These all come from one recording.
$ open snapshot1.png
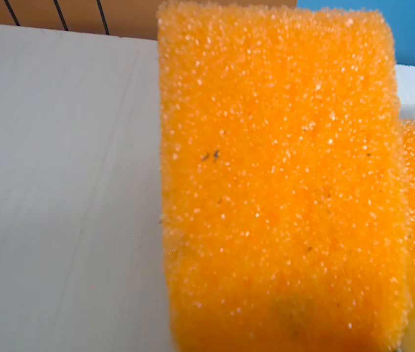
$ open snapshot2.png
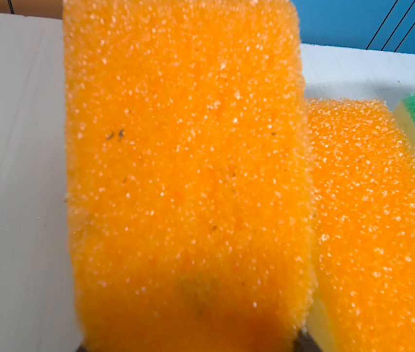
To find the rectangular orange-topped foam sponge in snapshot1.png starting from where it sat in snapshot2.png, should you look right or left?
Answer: right
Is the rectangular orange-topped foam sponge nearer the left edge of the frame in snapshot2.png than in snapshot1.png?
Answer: yes
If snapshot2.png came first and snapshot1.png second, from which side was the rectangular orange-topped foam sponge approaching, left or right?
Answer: left
